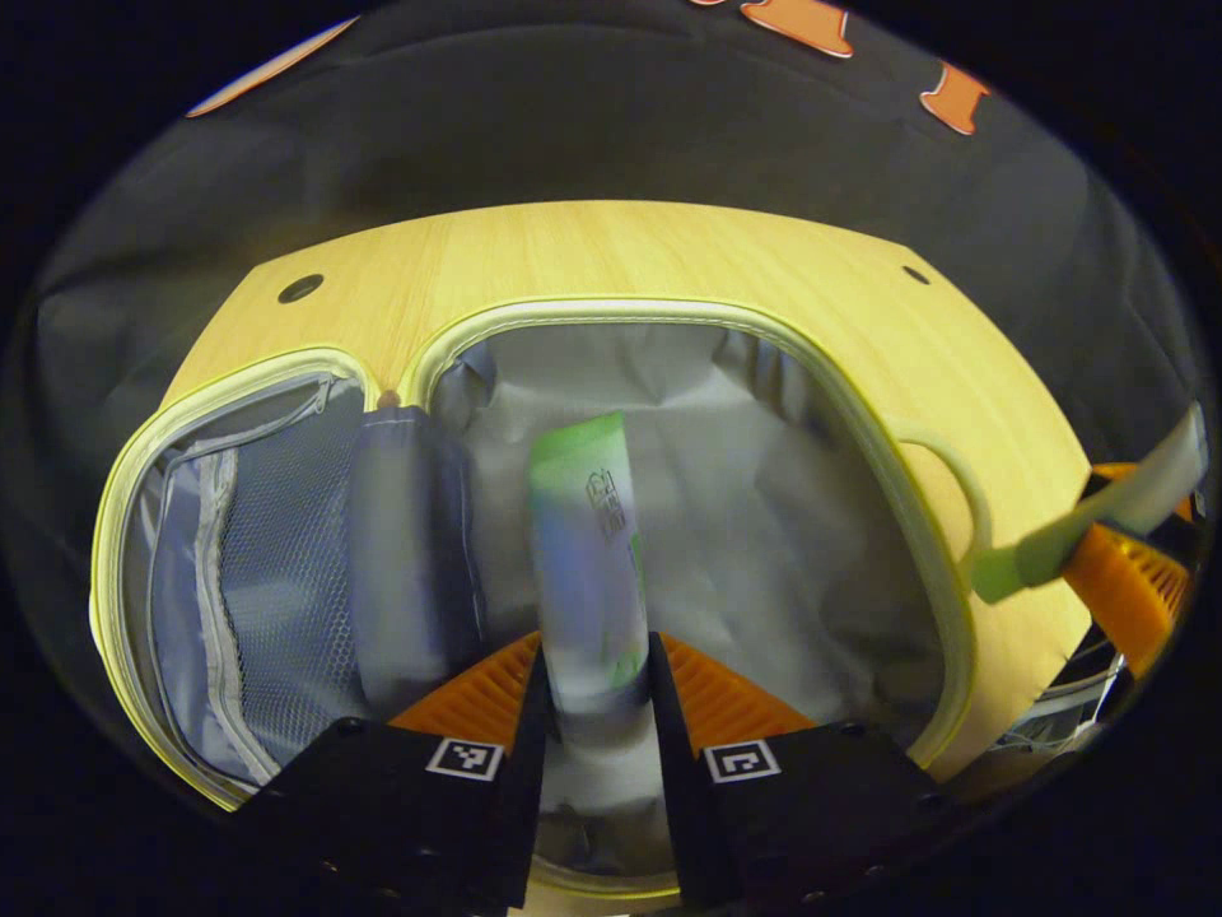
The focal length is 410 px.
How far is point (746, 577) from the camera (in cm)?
21.0
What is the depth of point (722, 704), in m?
0.088
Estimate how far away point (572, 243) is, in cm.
39.2
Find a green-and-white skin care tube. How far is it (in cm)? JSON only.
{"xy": [584, 520], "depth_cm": 12.0}
